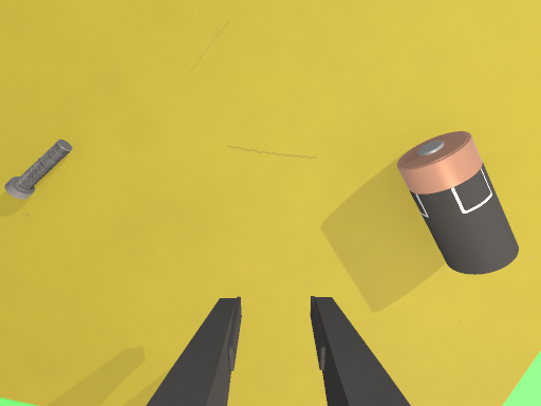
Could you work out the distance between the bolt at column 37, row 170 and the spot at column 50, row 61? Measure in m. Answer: Approximately 0.043 m
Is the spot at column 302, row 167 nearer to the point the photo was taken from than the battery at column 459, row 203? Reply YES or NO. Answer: NO
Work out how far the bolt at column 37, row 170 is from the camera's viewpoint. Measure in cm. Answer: Approximately 12.3 cm
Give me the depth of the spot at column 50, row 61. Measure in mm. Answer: Approximately 118 mm
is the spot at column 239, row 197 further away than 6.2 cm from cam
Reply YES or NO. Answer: YES
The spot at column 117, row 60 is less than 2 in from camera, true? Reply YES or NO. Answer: NO
